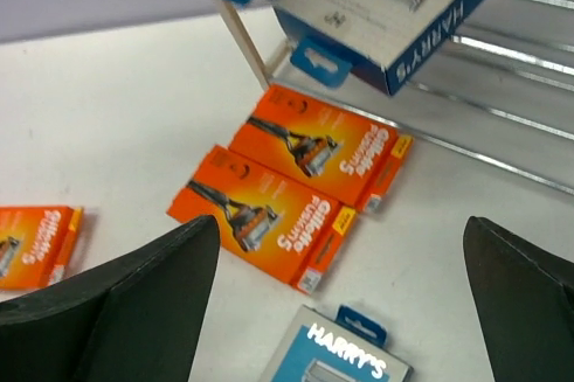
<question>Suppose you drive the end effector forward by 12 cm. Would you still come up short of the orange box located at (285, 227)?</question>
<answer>Yes.</answer>
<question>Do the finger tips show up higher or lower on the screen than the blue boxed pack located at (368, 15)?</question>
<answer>Lower.</answer>
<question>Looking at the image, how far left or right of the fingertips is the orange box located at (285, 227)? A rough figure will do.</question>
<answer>5 cm left.</answer>
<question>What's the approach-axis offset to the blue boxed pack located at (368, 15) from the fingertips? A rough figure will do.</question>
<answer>20 cm.</answer>
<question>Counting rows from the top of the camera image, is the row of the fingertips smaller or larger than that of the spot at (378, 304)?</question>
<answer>Smaller.</answer>
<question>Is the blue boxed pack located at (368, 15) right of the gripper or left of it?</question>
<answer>Right.</answer>
